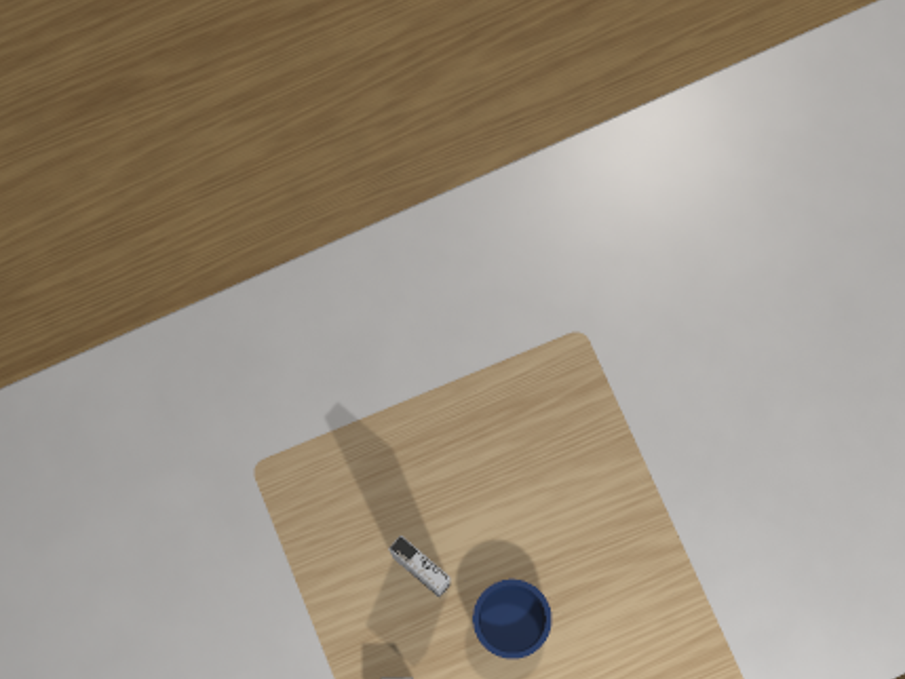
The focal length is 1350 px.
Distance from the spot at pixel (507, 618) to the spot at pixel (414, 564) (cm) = 10.3
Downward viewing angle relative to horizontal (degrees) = 75
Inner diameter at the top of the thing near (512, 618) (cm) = 5.1
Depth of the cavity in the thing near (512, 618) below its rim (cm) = 1.9
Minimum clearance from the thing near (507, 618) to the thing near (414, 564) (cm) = 2.4
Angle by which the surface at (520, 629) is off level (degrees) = 0
